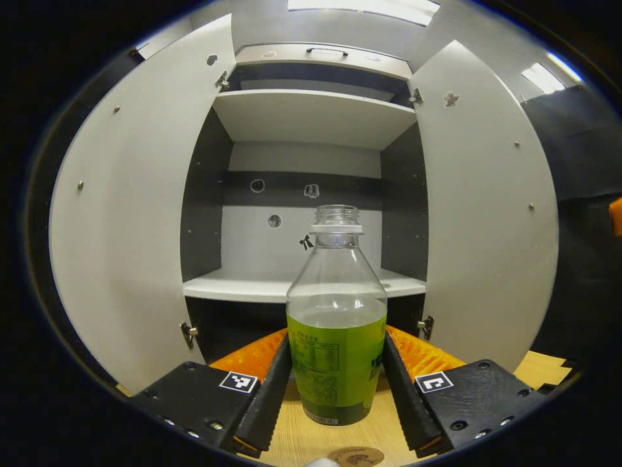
Depth estimate for the surface at 405,281, please. Use mm. Leave out the unit.
Answer: 395
Depth estimate for the surface at 274,186, please. Use mm. Leave out the unit.
Answer: 576
Depth estimate for the surface at 186,187, please. Use mm. Leave out the unit.
Answer: 320
